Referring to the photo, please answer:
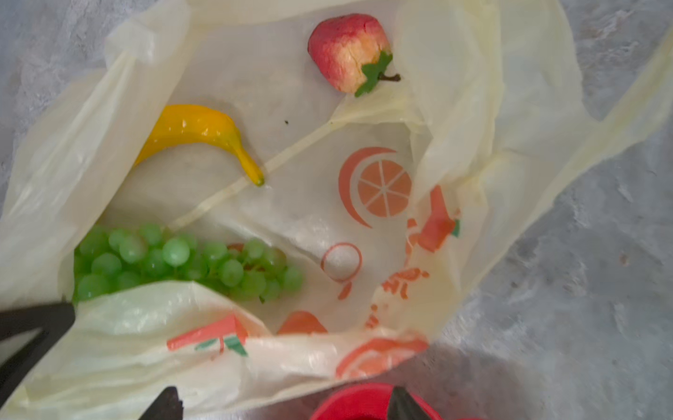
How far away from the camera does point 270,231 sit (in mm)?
264

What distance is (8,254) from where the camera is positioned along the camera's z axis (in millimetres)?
123

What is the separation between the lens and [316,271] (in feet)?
0.862

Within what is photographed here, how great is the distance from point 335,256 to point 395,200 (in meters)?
0.068

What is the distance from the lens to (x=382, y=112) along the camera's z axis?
288 mm

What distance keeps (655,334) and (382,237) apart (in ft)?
0.720

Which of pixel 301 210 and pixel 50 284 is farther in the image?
pixel 301 210

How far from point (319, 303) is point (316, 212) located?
71 mm

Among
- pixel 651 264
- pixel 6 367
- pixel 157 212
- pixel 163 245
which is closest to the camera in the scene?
pixel 6 367

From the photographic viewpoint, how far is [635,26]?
0.334 meters

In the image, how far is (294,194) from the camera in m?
0.272

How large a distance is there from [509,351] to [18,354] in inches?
12.76

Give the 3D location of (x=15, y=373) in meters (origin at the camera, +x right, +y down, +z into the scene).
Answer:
(-0.155, 0.074, 0.128)

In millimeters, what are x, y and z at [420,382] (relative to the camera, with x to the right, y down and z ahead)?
(63, 127, 260)

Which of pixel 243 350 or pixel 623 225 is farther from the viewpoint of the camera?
pixel 623 225

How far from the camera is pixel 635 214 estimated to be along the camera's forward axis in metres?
0.304

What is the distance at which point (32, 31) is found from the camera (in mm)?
270
